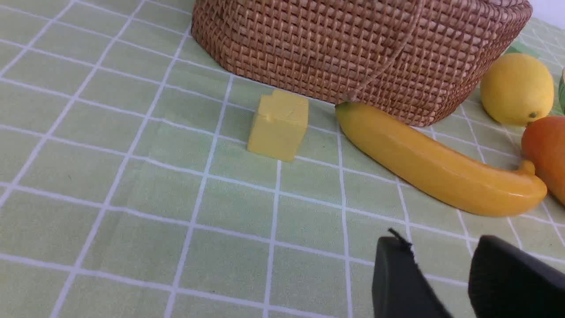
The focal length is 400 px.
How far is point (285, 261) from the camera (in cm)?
22.9
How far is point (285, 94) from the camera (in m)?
0.275
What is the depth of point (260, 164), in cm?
27.7
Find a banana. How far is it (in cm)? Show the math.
Pixel: (442, 168)
Edges: (343, 133), (541, 201)
Size in pixels = √((541 - 343)² + (201 - 133)²) = 209 px
Actual size ≈ 15.5 cm
Depth = focal length · actual size / size in pixels = 400 · 15.5 / 209 = 29.7 cm
